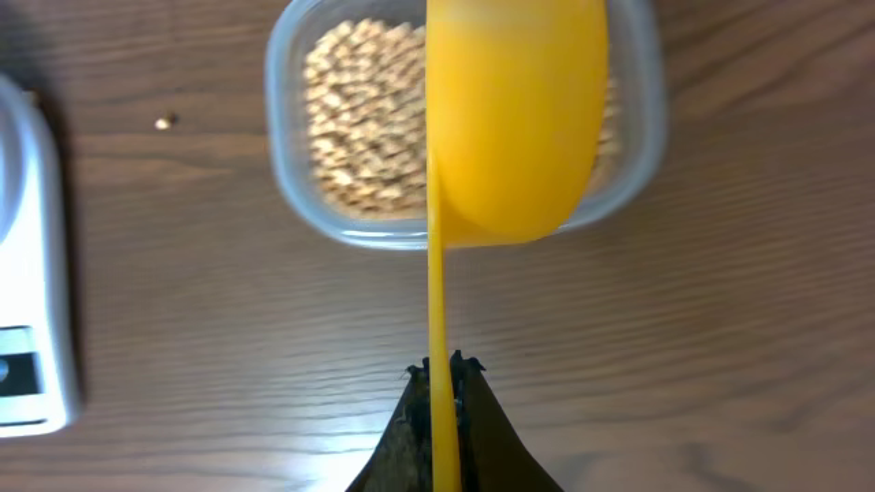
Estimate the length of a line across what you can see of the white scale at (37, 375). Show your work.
Actual size: about 18.0 cm
Edge pixels: (39, 114), (39, 433)
Size in the image = 433 - 114 = 319 px
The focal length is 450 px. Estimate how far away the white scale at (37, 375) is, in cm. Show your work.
Distance from the camera = focal length * actual size / size in the image = 450 * 18.0 / 319 = 25.4 cm
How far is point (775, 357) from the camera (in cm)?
24.6
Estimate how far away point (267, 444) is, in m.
0.254
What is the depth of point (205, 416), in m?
0.256
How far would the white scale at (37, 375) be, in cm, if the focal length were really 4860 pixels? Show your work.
Distance from the camera = focal length * actual size / size in the image = 4860 * 18.0 / 319 = 274.2 cm
